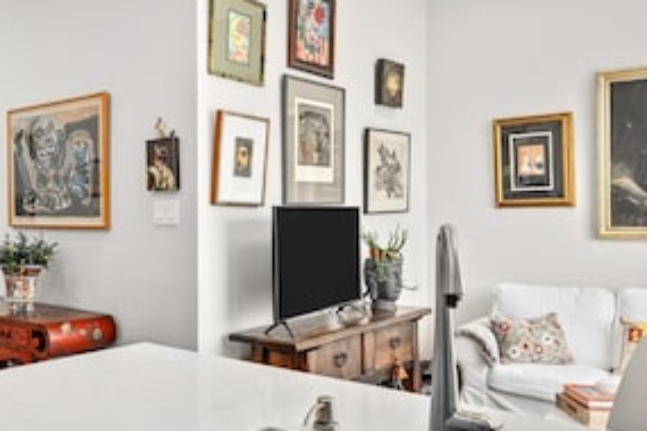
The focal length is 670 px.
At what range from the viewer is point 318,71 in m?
3.77

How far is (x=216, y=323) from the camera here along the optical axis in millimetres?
3001

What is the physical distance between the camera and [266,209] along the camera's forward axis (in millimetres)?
3347

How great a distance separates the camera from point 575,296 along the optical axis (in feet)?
14.1

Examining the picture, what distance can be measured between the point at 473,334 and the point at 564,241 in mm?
991

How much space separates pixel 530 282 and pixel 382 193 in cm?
115

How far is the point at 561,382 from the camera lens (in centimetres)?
372

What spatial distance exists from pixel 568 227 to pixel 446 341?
3.62 m

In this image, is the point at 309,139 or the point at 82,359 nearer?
the point at 82,359

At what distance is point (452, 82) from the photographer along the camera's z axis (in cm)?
494

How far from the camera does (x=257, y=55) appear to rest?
3258 millimetres

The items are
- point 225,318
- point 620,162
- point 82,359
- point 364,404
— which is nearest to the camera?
point 364,404

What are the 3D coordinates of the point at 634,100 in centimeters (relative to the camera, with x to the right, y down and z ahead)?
(179, -68, 435)

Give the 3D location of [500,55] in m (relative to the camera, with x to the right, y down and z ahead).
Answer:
(1.14, -1.07, 4.77)

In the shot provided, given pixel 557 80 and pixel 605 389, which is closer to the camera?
pixel 605 389

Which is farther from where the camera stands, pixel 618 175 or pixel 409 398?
pixel 618 175

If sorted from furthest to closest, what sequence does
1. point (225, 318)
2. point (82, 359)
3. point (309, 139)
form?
point (309, 139) > point (225, 318) > point (82, 359)

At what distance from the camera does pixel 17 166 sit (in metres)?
3.58

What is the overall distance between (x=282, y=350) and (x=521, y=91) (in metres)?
2.73

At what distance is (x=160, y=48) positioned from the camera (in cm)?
301

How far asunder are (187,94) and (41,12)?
121 cm

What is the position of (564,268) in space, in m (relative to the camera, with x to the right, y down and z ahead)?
(1.47, 0.34, 4.56)

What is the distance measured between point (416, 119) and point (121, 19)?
238 centimetres
